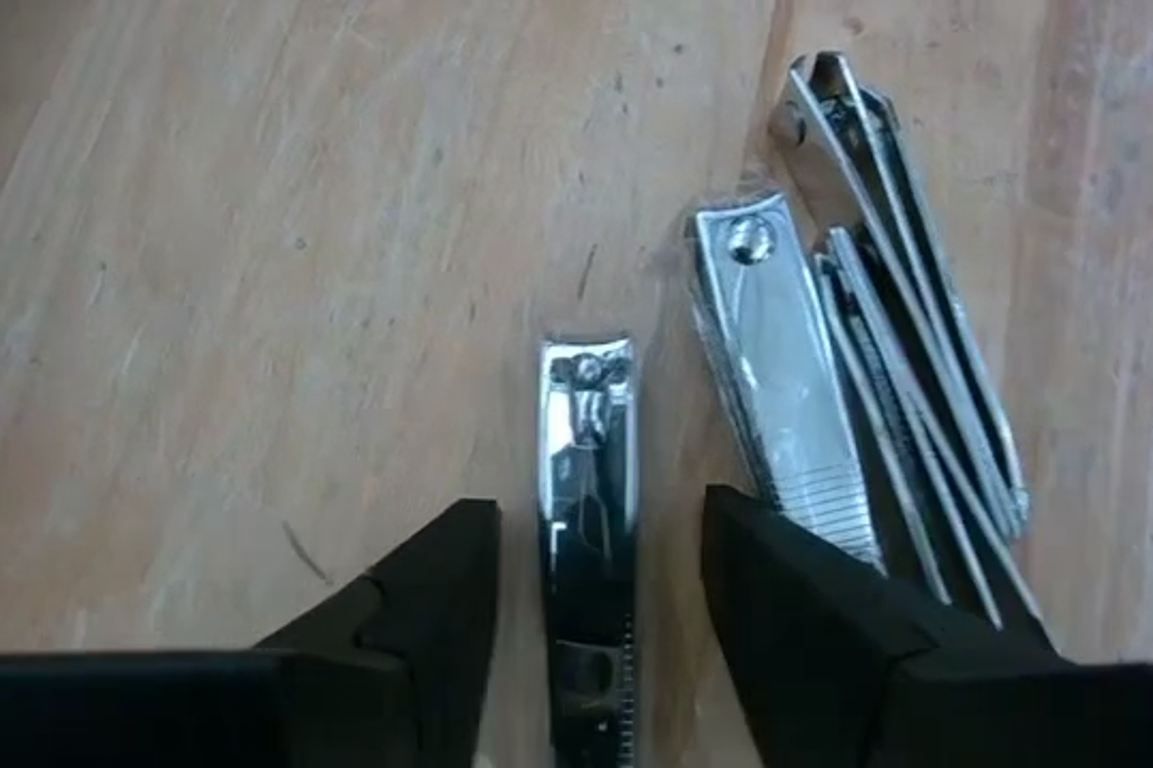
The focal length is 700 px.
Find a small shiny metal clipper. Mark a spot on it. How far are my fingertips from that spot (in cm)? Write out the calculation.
Where the fingertips would meet: pixel (600, 511), depth ≈ 11.0 cm
Small shiny metal clipper: pixel (589, 461), depth ≈ 9.8 cm
Forward = object depth − fingertip depth = 9.8 − 11.0 = -1.2 cm
Right of the fingertips ≈ -0.3 cm
Down from the fingertips ≈ -0.9 cm
Straight-line distance = √(forward² + right² + down²) = √((-1.2)² + (-0.3)² + (-0.9)²) = 1.5 cm
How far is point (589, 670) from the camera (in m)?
0.094
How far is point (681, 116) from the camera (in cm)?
11.3
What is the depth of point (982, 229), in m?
0.107
